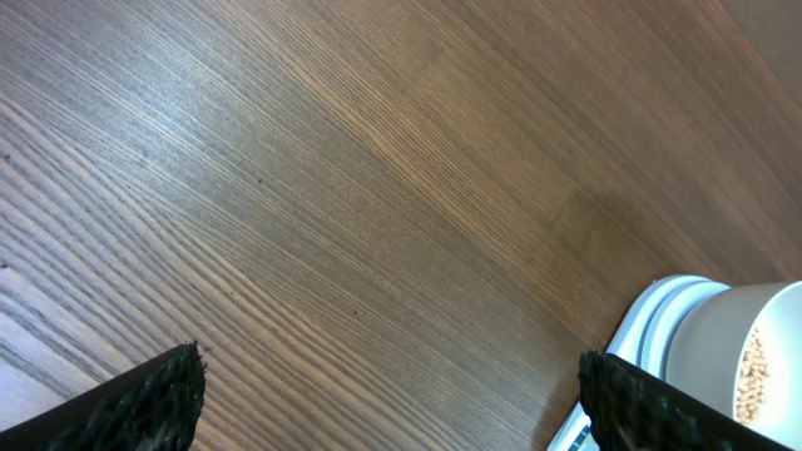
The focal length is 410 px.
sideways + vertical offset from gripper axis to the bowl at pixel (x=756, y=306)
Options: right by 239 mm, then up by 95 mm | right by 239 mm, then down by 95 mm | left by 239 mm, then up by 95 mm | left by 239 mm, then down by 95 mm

right by 239 mm, then down by 95 mm

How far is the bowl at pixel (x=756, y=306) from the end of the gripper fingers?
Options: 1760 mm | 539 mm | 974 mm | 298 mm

298 mm

